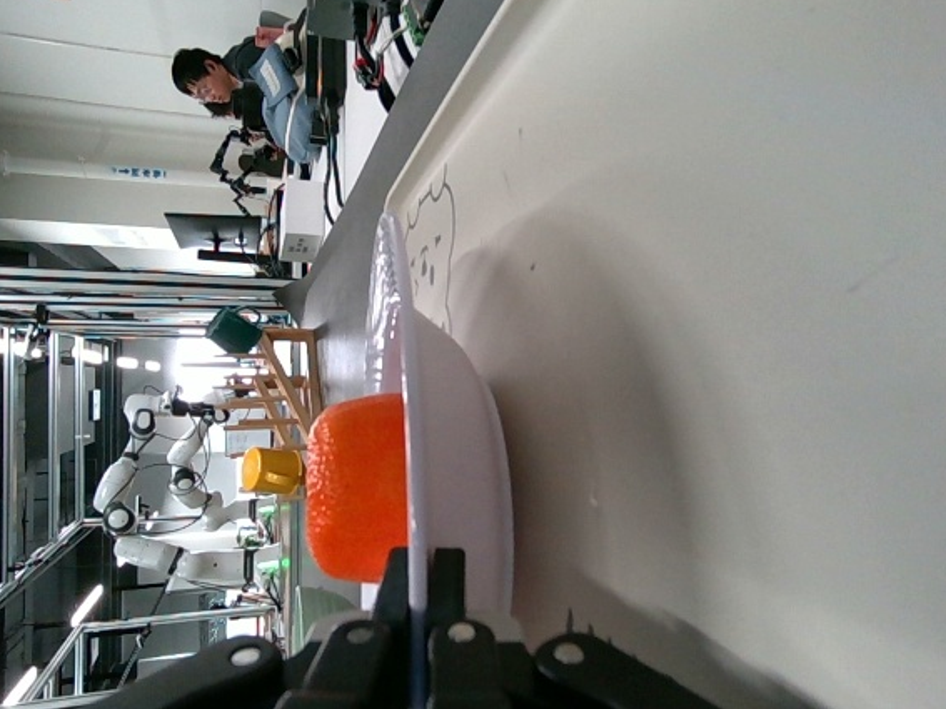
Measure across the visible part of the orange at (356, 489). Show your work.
True size ≈ 5.8 cm
Opposite edges: (356, 399), (356, 579)
Size in pixels = 579 - 399 = 180 px
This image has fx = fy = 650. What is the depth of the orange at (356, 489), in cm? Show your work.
Distance from the camera = focal length * true size / size in pixels = 650 * 5.8 / 180 = 20.9 cm
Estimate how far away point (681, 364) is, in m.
0.125
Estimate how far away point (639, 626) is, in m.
0.138
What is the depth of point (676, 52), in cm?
13.0
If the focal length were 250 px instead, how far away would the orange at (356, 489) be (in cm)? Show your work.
Distance from the camera = focal length * true size / size in pixels = 250 * 5.8 / 180 = 8.1 cm
